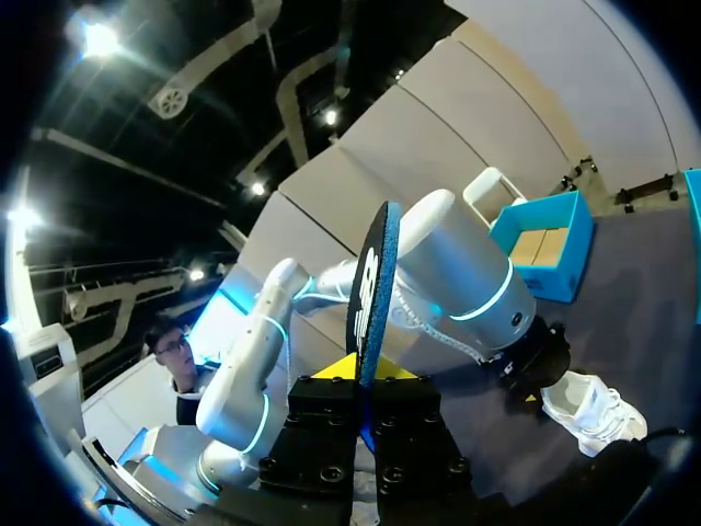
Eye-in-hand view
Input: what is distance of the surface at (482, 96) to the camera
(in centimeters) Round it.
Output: Maybe 145 cm.
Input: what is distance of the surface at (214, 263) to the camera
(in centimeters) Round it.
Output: Maybe 606 cm.
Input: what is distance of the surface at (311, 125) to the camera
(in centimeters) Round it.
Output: Maybe 507 cm.
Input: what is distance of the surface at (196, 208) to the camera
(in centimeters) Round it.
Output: Maybe 448 cm.
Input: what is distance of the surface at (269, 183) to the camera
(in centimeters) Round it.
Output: Maybe 554 cm.
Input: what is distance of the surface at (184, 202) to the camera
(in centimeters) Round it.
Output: Maybe 400 cm.
